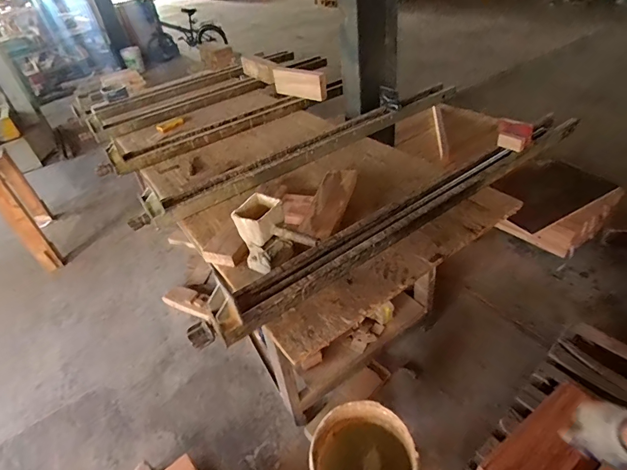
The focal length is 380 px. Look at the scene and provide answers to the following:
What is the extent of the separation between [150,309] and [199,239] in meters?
0.935

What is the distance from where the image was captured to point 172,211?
123.0 cm

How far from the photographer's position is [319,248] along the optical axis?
99.5 centimetres

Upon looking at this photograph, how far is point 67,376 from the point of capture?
172.0 cm

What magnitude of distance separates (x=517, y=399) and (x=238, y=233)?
1.136m

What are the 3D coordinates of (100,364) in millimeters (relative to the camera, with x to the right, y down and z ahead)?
(-990, 603, 1751)

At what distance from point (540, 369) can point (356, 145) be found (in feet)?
3.543

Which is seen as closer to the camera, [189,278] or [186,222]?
[186,222]

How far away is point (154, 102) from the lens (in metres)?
2.010

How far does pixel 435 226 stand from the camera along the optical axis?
41.89 inches

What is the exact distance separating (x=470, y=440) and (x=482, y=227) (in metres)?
0.823

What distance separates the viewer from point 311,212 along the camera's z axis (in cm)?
110.7

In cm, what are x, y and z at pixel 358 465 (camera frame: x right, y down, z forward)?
(13.7, 69.7, 113.7)

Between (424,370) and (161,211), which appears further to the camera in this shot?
(424,370)

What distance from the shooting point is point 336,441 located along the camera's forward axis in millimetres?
1165

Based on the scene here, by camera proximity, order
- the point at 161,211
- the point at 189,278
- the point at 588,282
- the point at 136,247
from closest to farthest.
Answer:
the point at 161,211 → the point at 588,282 → the point at 189,278 → the point at 136,247

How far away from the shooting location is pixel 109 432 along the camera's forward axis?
4.961ft

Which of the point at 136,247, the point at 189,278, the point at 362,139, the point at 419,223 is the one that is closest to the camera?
the point at 419,223

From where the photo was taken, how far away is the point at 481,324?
1.658 meters

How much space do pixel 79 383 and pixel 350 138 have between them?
5.310 ft

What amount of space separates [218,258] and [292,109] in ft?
3.110

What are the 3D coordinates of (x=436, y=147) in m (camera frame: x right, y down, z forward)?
(0.571, -0.409, 1.749)

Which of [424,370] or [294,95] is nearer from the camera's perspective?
[424,370]
